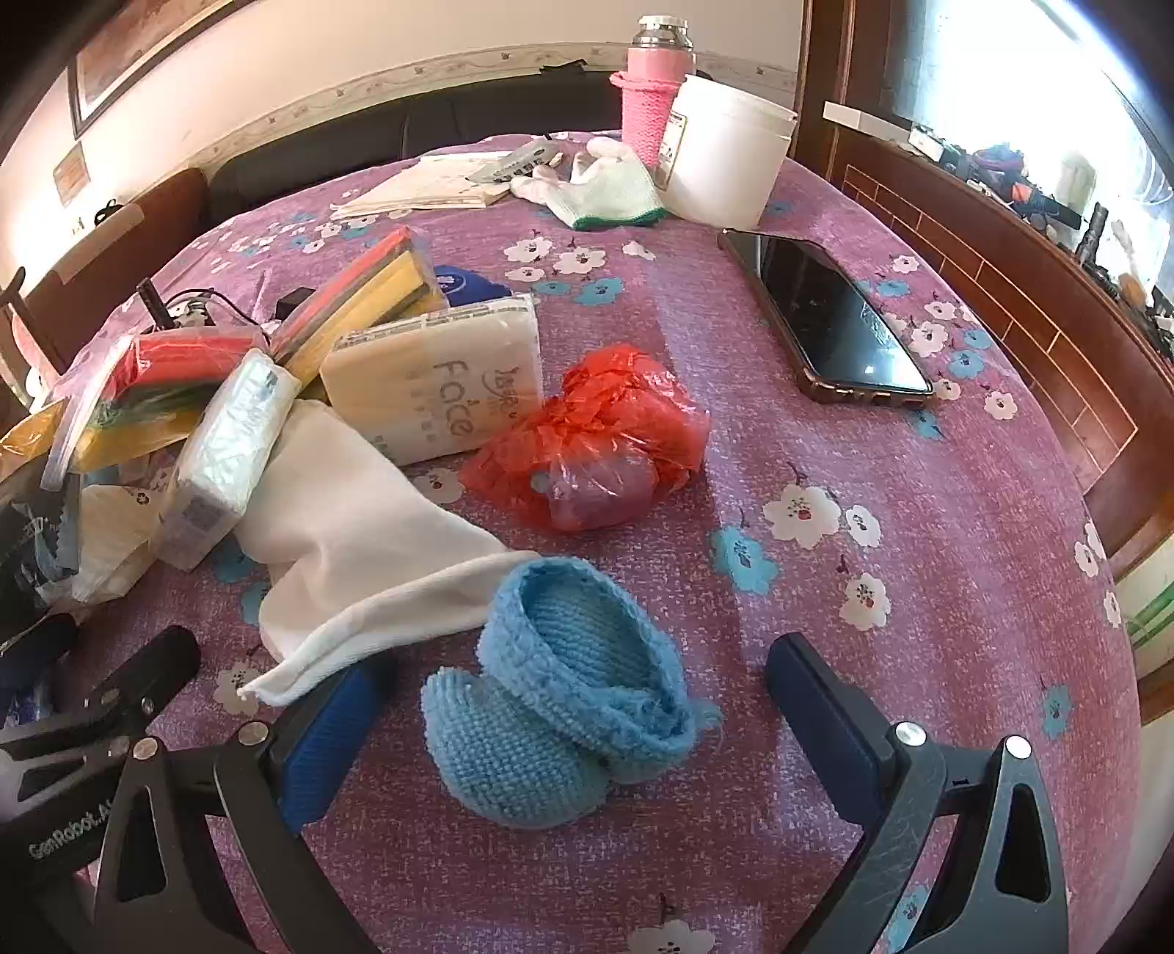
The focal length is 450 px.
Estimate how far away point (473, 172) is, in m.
0.360
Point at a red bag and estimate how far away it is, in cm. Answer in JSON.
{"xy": [609, 448], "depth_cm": 11.2}
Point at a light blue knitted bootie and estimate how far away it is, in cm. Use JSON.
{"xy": [503, 763], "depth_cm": 5.9}
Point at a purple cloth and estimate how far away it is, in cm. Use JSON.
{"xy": [927, 548], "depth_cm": 12.7}
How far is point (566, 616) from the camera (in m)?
0.078
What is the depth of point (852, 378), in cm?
16.6
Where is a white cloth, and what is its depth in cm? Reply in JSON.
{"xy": [373, 568], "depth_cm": 9.7}
